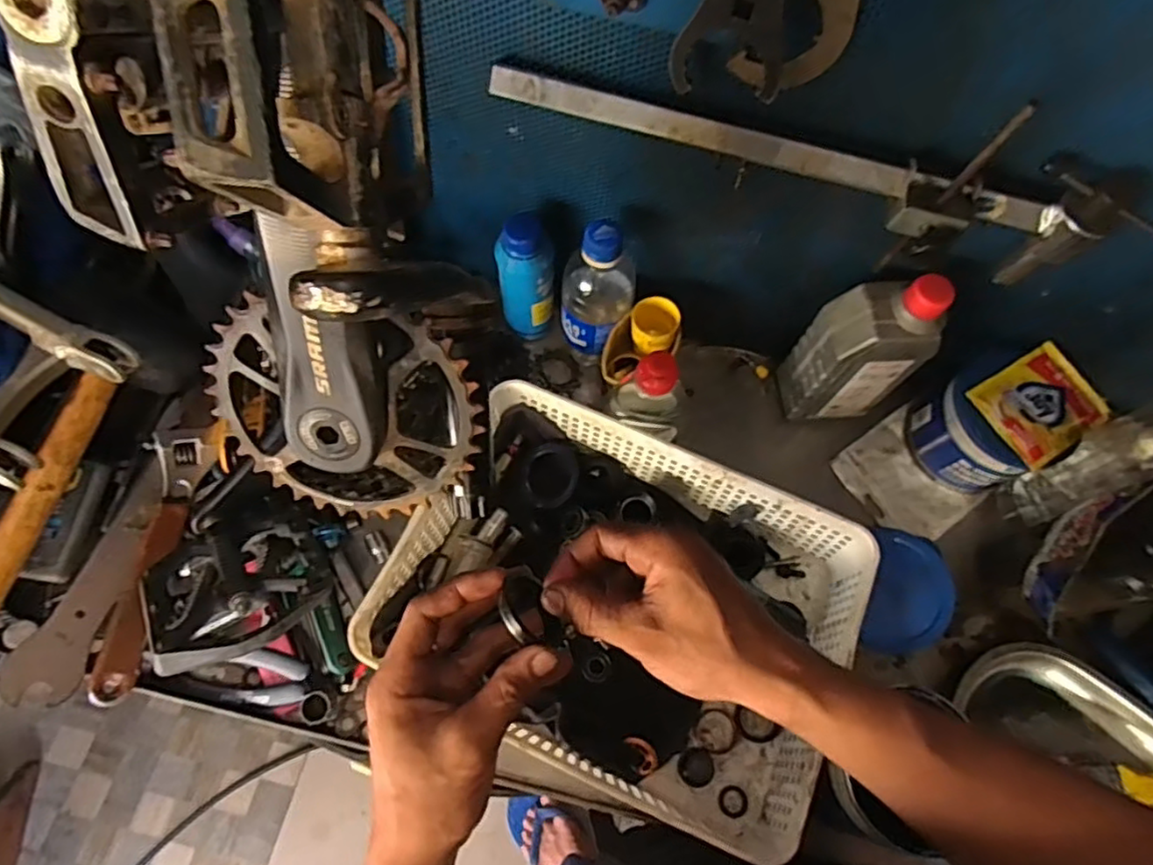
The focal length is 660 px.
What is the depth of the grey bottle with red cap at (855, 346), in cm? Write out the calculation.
Opposite edges: (785, 415), (947, 278)
True size ≈ 17.7 cm
Apparent size = √((947 - 785)² + (415 - 278)²) = 212 px
Depth = focal length × true size / apparent size = 660 × 17.7 / 212 = 55.1 cm
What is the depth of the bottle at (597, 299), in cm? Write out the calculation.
Opposite edges: (596, 219), (596, 364)
True size ≈ 12.4 cm
Apparent size = 364 - 219 = 145 px
Depth = focal length × true size / apparent size = 660 × 12.4 / 145 = 56.4 cm
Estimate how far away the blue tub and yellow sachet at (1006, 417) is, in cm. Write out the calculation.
Opposite edges: (926, 475), (1074, 366)
True size ≈ 16.4 cm
Apparent size = √((1074 - 926)² + (475 - 366)²) = 184 px
Depth = focal length × true size / apparent size = 660 × 16.4 / 184 = 58.8 cm
